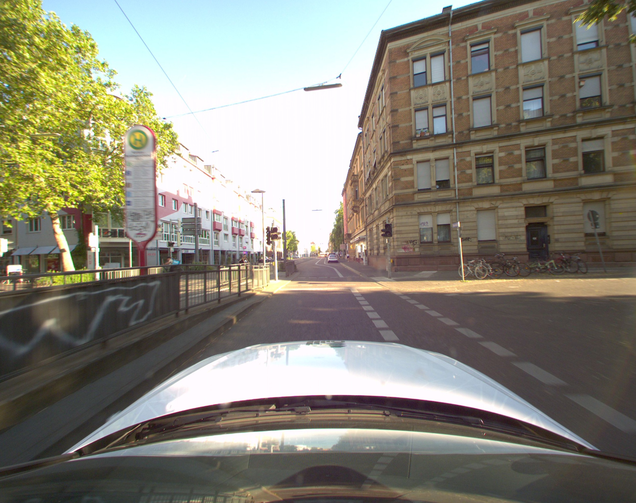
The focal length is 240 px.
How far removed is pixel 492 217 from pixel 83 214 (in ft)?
114

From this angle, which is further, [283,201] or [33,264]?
[33,264]

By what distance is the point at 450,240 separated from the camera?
1642cm

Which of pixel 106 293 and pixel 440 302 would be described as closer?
pixel 106 293

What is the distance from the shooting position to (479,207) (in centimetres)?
1566

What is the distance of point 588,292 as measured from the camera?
7.32 meters

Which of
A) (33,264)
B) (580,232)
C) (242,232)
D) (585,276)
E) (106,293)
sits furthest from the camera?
(242,232)

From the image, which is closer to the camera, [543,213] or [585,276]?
[585,276]

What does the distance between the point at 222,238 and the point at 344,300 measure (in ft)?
142

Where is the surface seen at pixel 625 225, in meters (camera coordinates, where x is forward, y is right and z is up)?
(13.56, 17.27, 1.37)

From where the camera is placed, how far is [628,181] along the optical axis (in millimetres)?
13531

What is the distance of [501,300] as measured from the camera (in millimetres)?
6824

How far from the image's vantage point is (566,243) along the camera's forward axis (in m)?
14.3

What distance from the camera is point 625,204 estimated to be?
1358 centimetres

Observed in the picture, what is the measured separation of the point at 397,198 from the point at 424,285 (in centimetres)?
854

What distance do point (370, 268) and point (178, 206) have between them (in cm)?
2723

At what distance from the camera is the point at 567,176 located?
46.9ft

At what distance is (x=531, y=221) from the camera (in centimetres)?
1492

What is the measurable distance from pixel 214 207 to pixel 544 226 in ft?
141

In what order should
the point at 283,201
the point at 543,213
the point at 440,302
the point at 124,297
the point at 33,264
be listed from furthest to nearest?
the point at 33,264 > the point at 283,201 > the point at 543,213 > the point at 440,302 > the point at 124,297

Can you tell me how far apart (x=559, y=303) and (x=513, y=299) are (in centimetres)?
95

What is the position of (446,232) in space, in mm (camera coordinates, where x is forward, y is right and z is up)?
(16827, 8791, 1202)

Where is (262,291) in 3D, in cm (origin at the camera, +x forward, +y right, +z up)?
(939, -237, -160)
